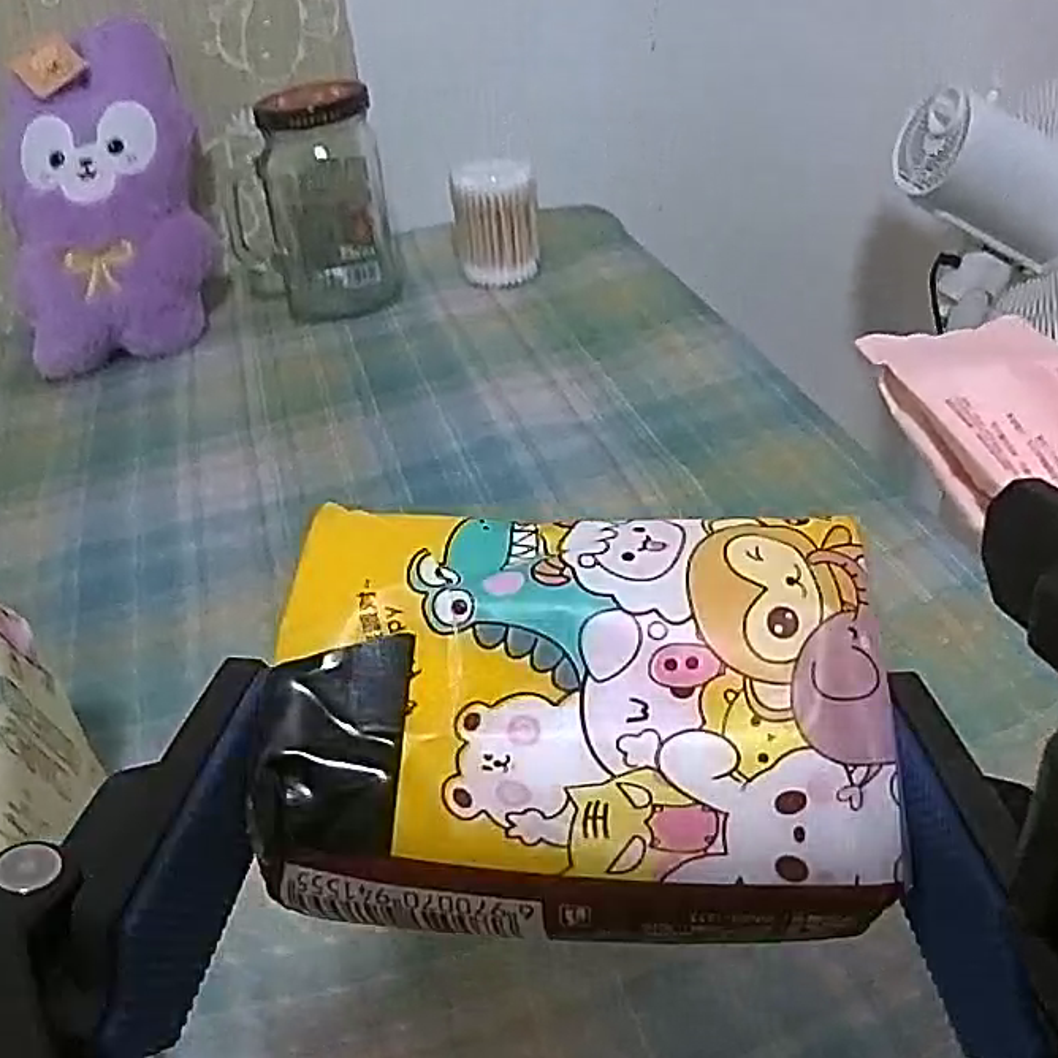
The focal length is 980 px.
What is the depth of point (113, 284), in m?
0.554
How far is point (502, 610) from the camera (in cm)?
11.0
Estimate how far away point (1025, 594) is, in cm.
11.7
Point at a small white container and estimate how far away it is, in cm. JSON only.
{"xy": [494, 195], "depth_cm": 60.3}
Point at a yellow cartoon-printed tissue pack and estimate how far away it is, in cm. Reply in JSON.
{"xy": [610, 732], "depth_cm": 10.3}
